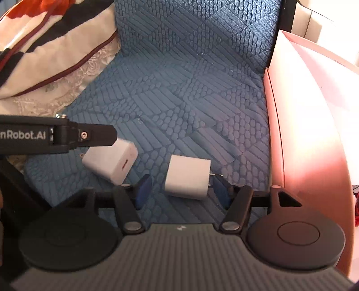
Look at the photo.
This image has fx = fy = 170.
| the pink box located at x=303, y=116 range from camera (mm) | 132 |
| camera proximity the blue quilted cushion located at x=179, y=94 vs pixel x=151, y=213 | pixel x=151, y=213 |
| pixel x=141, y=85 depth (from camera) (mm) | 298 |
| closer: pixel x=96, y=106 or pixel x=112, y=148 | pixel x=112, y=148 |
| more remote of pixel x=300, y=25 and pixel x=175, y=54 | pixel x=300, y=25 |
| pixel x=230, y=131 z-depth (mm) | 229 |
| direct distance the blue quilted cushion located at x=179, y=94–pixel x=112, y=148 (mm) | 149 |
